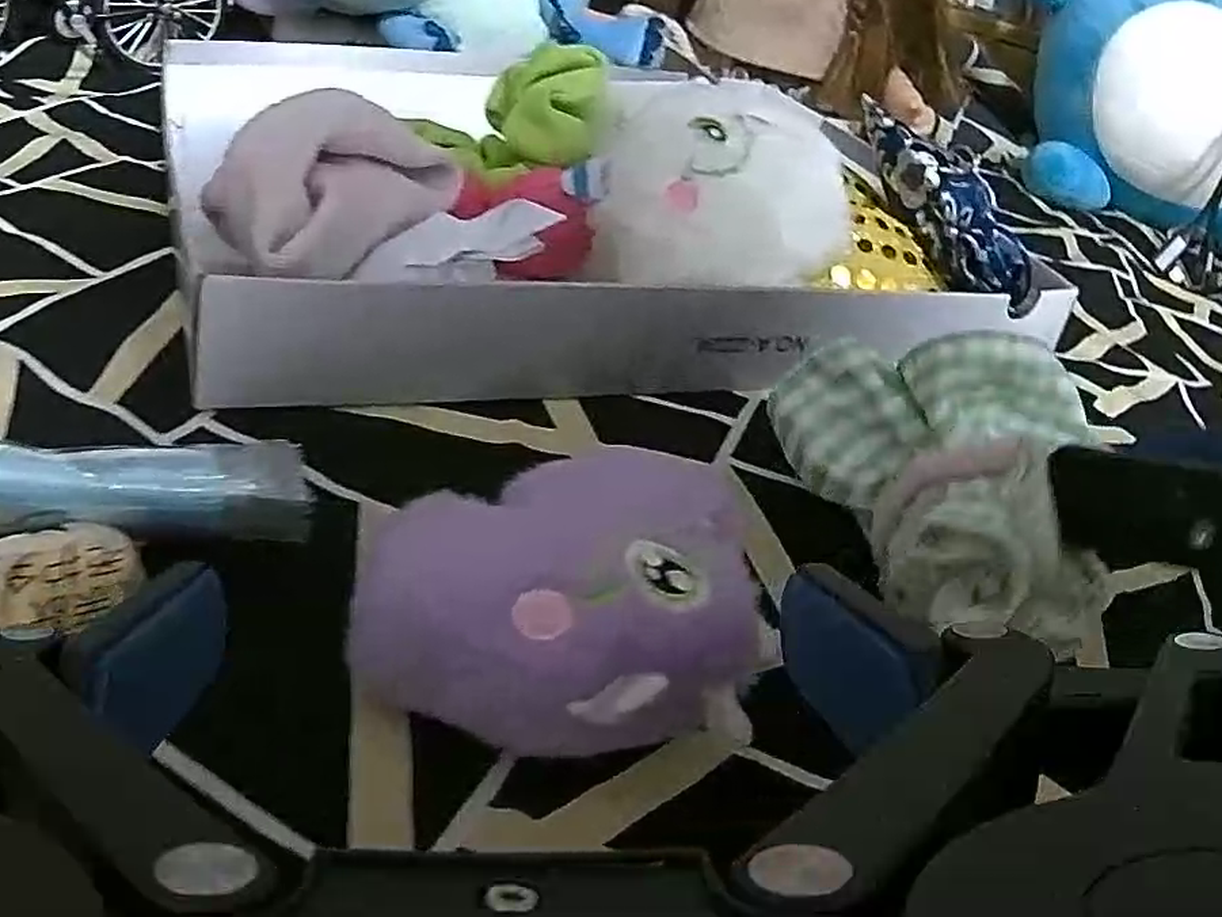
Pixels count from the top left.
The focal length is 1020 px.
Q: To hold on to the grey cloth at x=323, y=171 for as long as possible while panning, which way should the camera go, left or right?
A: Left
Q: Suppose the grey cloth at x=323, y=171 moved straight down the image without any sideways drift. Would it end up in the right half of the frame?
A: No
